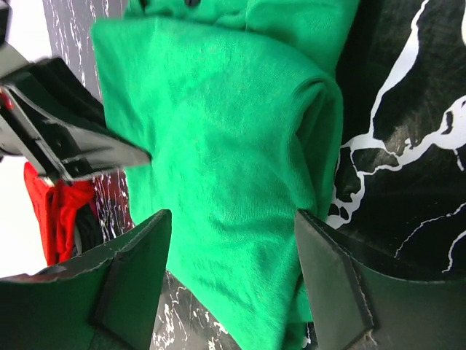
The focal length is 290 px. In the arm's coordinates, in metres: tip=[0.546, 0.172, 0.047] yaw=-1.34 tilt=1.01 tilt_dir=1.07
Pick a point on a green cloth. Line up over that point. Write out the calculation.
Green cloth: pixel (235, 112)
Going straight down, the gripper lands at: (247, 210)
Error right in the image ≈ -0.005 m
Error up in the image ≈ 0.052 m
Image right, in the arm's axes = (cos(yaw), sin(yaw)) = (cos(-1.34), sin(-1.34)) = (0.229, -0.973)
Image up, in the arm's axes = (-sin(yaw), cos(yaw)) = (0.973, 0.229)
Move = error right × image right + error up × image up = -0.005 × (0.229, -0.973) + 0.052 × (0.973, 0.229) = (0.049, 0.017) m
Goal = tip + move = (0.546, 0.172) + (0.049, 0.017) = (0.595, 0.189) m
Distance to move = √(0.049² + 0.017²) = 0.052 m
Lined up already (within 0.02 m)? 0.052 ≥ 0.02, so no
